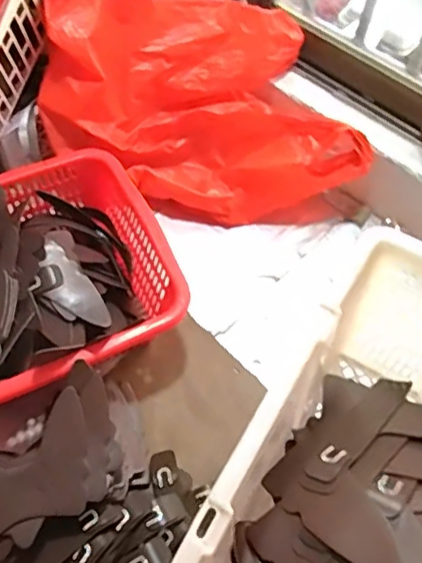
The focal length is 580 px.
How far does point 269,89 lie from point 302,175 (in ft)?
0.632

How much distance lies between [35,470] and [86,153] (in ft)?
1.395

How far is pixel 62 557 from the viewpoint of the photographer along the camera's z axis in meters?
0.622

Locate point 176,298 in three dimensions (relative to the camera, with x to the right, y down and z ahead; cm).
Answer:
(-4.3, 2.0, 70.8)

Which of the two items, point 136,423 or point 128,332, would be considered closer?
point 128,332

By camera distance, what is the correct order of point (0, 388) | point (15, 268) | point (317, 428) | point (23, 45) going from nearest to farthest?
point (317, 428), point (0, 388), point (15, 268), point (23, 45)

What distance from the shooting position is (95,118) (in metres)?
0.829

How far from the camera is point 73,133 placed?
0.832m

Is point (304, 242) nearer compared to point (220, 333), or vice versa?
point (220, 333)

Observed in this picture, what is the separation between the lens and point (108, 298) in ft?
2.440

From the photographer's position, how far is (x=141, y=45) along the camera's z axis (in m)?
0.824

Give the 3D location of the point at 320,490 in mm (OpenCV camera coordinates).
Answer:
(90, 173, 495)

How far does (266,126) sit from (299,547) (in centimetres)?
61.1

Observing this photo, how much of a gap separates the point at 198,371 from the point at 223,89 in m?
0.432

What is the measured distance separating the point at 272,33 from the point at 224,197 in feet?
0.818

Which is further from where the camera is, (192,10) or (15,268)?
(192,10)

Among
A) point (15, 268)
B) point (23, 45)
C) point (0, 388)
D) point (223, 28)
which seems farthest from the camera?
point (223, 28)

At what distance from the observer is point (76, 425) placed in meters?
0.633

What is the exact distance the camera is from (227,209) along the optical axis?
2.901 feet

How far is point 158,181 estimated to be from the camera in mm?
882

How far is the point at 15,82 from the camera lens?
2.630ft

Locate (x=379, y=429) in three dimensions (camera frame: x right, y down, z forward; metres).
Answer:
(0.155, 0.136, 0.557)

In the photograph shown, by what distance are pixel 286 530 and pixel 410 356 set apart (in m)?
0.212
